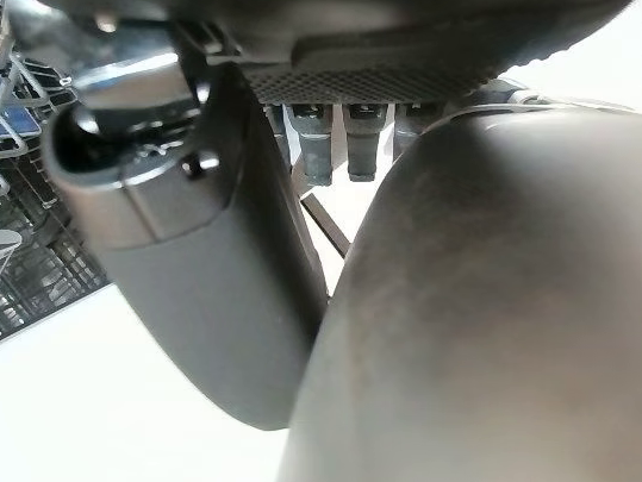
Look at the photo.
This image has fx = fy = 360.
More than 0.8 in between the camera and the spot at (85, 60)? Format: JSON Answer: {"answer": true}
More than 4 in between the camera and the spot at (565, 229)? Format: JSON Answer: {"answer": false}
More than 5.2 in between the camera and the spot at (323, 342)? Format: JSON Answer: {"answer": false}
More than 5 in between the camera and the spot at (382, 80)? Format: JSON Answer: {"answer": false}
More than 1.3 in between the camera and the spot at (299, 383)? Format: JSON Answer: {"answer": true}
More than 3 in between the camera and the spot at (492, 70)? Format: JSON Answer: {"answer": false}
